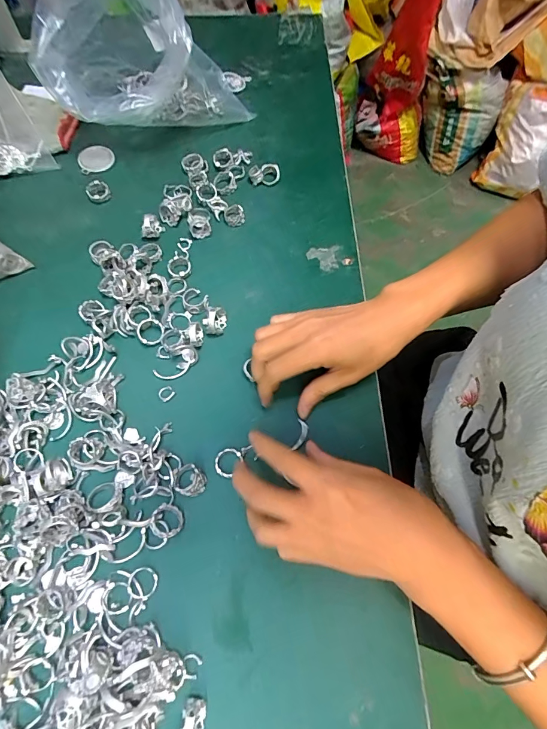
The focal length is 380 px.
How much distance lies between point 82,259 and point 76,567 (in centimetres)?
29.1

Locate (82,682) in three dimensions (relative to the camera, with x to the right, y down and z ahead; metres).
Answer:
(-0.109, 0.182, 0.208)

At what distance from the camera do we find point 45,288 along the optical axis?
0.38m

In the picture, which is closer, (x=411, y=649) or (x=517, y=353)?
(x=517, y=353)

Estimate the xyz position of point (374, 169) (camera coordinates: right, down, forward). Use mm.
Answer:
(429, -820, 1631)

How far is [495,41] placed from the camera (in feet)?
4.34

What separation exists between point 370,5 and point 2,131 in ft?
4.97

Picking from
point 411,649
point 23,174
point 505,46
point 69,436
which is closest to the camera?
point 411,649

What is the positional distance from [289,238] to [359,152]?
148.0 centimetres

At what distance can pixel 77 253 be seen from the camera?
0.40m

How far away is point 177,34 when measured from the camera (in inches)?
14.76

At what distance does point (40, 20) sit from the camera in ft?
1.26

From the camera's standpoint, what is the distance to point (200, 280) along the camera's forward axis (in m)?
0.38

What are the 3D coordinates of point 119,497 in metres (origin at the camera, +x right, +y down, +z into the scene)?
(-0.114, 0.099, 0.276)

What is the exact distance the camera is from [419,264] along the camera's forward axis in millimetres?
1372

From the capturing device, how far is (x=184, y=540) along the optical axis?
0.27 metres

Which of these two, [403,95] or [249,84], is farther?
[403,95]

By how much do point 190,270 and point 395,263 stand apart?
1140mm

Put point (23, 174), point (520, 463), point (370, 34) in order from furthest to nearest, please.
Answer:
point (370, 34) > point (23, 174) > point (520, 463)

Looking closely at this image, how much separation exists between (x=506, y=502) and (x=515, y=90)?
1771mm

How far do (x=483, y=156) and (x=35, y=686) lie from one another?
6.563 feet

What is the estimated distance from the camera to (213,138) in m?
0.48

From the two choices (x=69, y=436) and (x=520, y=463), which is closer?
(x=520, y=463)
